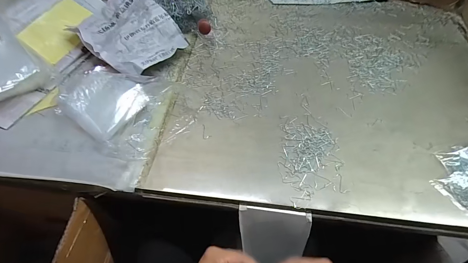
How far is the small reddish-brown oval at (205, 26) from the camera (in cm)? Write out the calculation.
Edge pixels: (204, 19), (204, 35)
True size ≈ 3.4 cm
Size in pixels = 35 − 19 = 16 px
Focal length ≈ 250 px
Distance from the camera = focal length × true size / size in pixels = 250 × 3.4 / 16 = 53.1 cm
